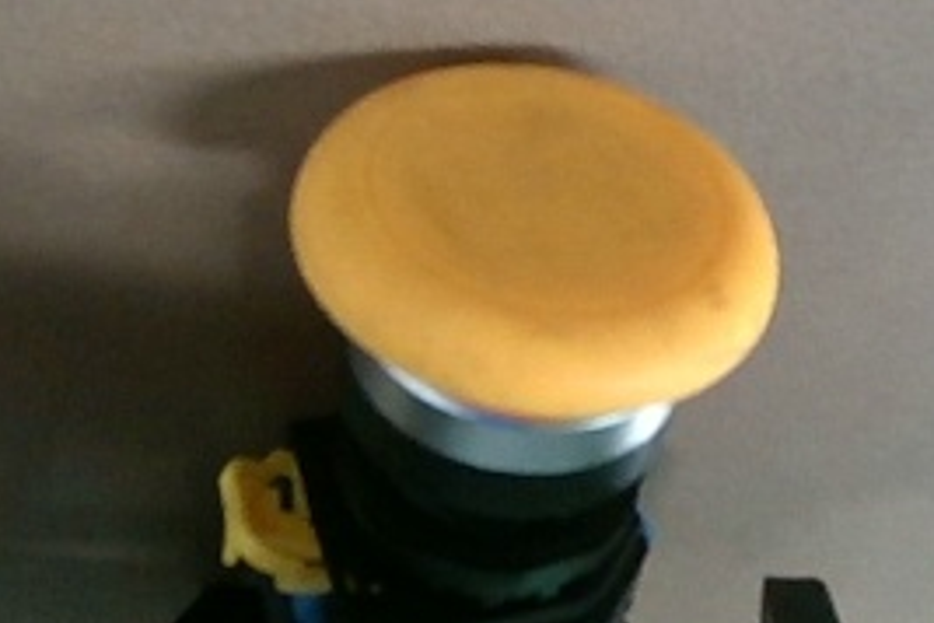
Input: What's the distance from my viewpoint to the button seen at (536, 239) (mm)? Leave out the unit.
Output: 100
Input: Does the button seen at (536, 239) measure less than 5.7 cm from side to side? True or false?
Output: True.
